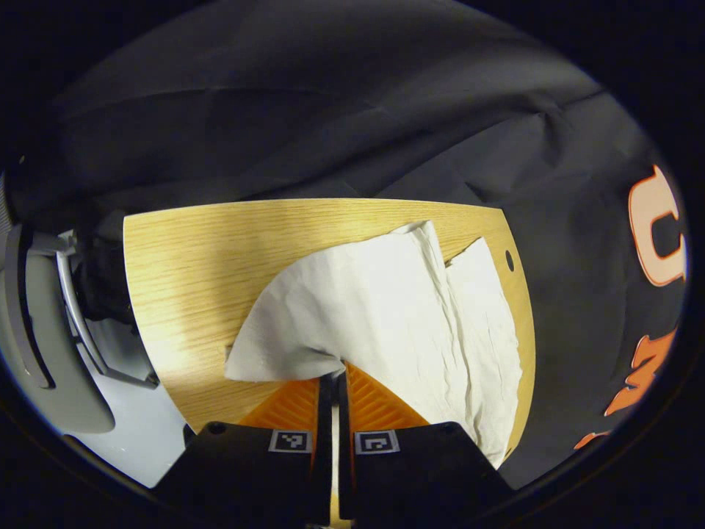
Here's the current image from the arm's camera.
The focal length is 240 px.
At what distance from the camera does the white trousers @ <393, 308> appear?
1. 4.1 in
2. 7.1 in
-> 2. 7.1 in
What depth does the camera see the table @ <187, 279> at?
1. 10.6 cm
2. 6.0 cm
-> 1. 10.6 cm
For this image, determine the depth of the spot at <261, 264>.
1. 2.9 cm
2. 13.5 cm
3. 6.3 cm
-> 2. 13.5 cm
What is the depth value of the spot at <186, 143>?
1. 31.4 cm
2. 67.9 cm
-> 1. 31.4 cm
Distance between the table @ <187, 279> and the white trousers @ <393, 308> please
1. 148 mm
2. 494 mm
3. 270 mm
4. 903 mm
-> 1. 148 mm
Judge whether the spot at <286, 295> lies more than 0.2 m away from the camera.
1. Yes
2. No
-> 2. No
